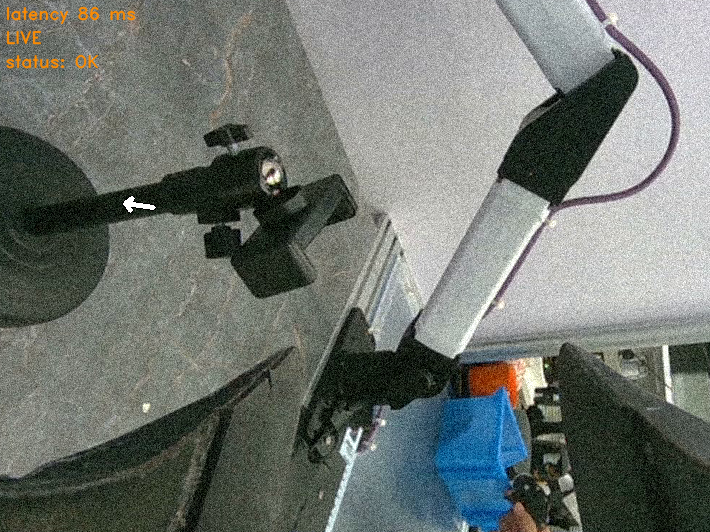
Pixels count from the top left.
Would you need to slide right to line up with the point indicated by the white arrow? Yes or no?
No.
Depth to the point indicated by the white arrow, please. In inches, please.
11.1 in.
